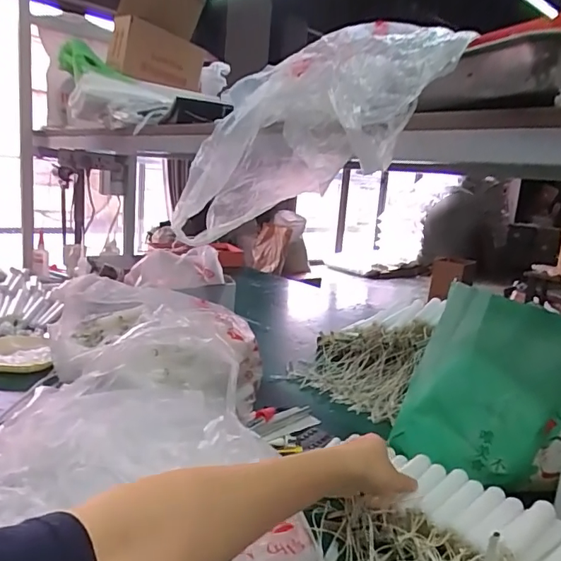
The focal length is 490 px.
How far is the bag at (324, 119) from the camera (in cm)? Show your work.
Edge pixels: (176, 236), (475, 33)
Physical size ~ 40.8 cm
Size in pixels = sqrt((475 - 176)**2 + (236 - 33)**2) = 361 px
Distance from the camera = focal length * physical size / size in pixels = 490 * 40.8 / 361 = 55.4 cm
